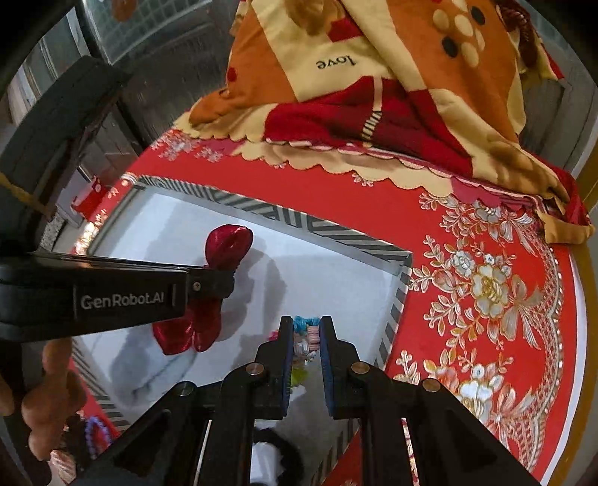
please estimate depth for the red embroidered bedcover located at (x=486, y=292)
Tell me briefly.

Depth: 6.2 inches.

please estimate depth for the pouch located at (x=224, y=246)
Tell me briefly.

Depth: 5.9 inches.

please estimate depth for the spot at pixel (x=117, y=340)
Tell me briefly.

Depth: 6.9 inches.

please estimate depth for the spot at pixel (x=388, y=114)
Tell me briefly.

Depth: 9.8 inches.

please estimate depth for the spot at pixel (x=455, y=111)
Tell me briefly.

Depth: 7.3 inches.

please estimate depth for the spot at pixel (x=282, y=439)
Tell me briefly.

Depth: 5.0 inches.

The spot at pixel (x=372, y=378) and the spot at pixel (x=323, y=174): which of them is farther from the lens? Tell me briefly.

Probably the spot at pixel (x=323, y=174).

